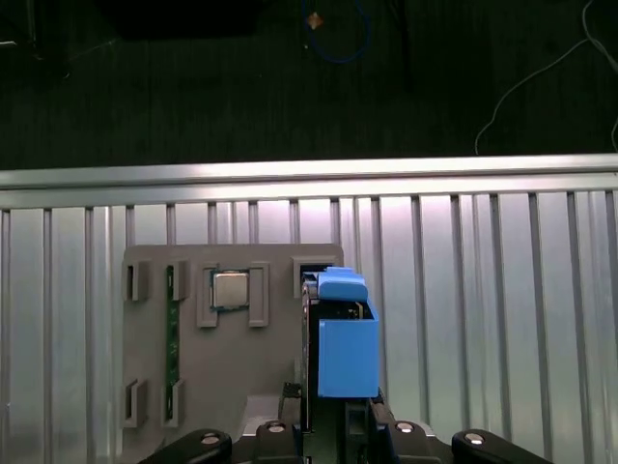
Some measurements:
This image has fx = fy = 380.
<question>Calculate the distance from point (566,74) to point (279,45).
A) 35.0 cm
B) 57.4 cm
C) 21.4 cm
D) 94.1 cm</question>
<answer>D</answer>
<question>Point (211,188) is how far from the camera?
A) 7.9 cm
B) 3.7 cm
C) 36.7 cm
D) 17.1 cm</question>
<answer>C</answer>
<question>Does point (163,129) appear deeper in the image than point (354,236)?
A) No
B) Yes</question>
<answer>B</answer>
